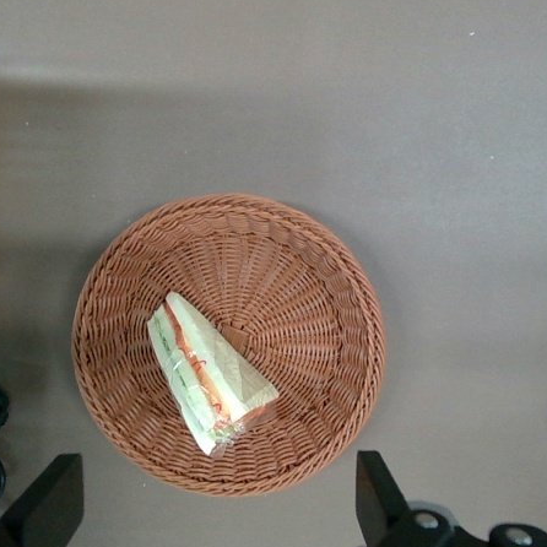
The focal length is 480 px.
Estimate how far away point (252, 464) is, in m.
0.48
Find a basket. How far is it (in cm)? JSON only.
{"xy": [279, 285], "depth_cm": 47.3}
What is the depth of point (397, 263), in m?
0.49
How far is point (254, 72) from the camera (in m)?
0.46
